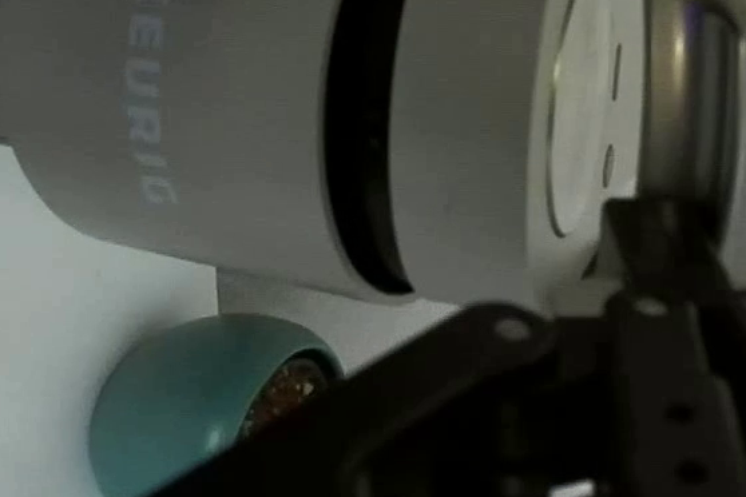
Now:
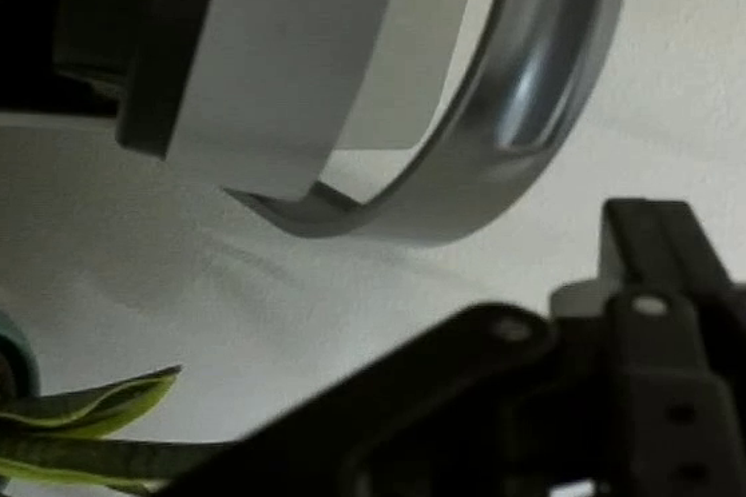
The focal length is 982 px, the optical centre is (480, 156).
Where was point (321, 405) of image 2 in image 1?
on the gripper
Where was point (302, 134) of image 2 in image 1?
moved
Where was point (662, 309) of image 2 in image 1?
on the gripper
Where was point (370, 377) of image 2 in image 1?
on the gripper
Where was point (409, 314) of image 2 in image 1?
hidden
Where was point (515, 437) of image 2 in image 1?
on the gripper
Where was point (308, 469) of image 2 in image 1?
on the gripper
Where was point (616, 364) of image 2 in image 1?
on the gripper
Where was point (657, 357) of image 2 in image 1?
on the gripper
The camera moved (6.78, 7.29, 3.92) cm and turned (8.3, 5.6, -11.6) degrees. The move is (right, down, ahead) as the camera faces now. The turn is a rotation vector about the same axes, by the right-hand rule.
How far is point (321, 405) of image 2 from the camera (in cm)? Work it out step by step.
Match in image 1: it moves with the camera, so can't triangulate
Depth by eye ≈ 10.5 cm
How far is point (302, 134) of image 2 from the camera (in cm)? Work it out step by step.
Match in image 1: it moved, so can't triangulate
Depth by eye ≈ 17.9 cm
